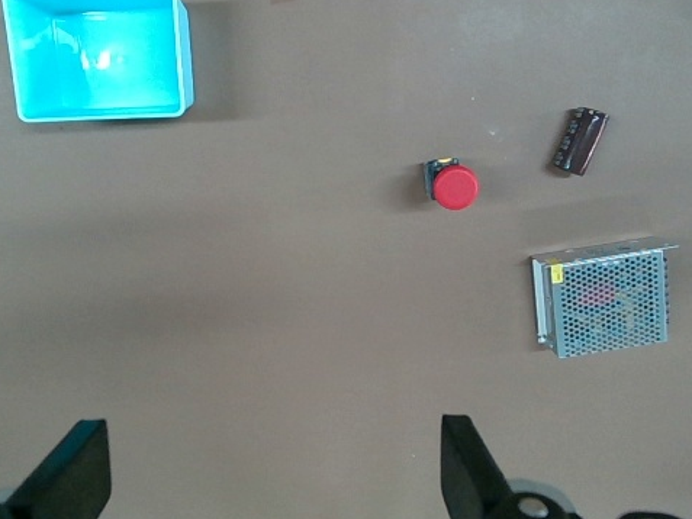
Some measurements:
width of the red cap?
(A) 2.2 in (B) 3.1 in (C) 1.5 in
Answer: C
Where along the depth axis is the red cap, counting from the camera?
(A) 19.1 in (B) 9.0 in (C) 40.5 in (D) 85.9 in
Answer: A
